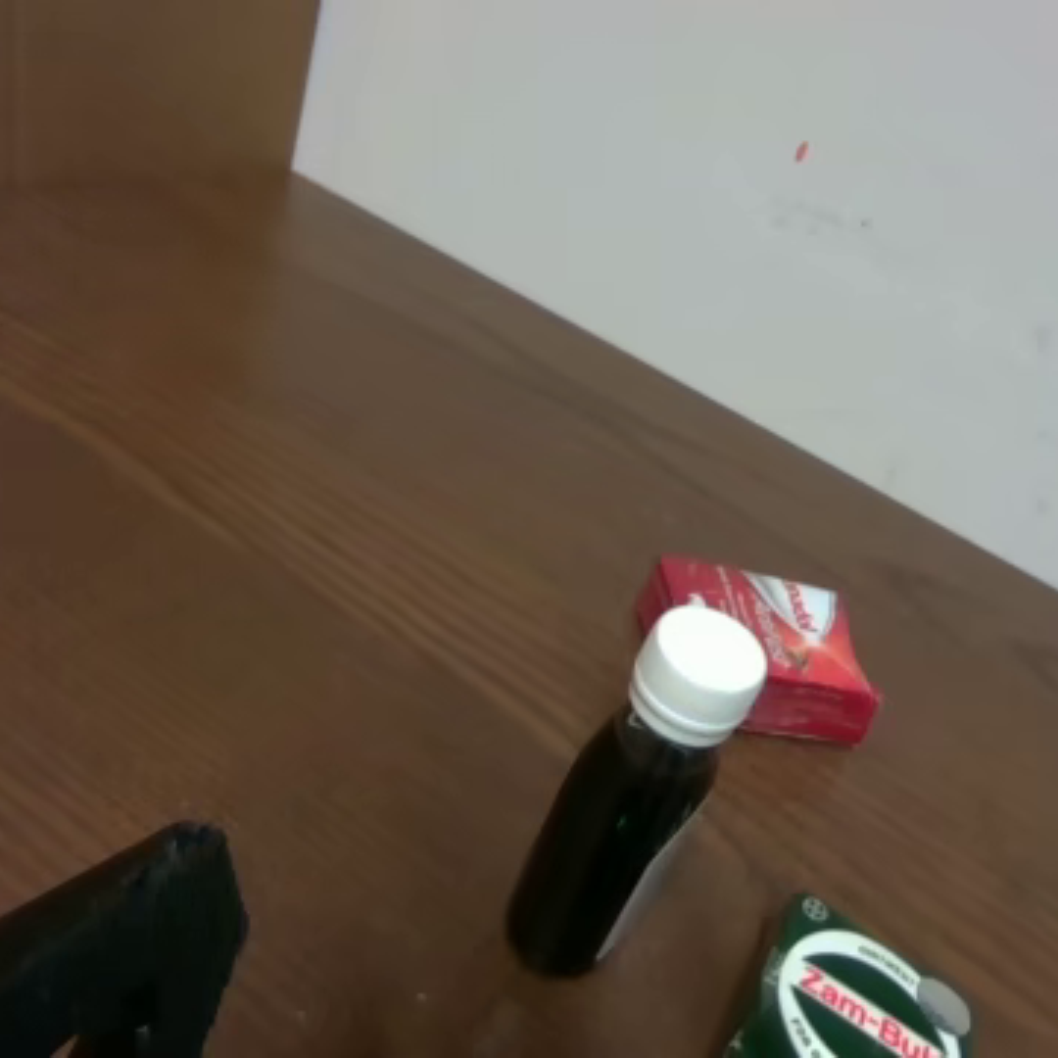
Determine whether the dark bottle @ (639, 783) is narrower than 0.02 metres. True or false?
false
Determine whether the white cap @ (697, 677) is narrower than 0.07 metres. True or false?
true
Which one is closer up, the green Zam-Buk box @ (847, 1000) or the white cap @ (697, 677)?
the white cap
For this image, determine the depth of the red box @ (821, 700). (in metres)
0.376 metres
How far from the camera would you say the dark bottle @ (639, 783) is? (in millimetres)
229 millimetres
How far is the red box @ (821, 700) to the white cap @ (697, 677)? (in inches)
6.6 inches
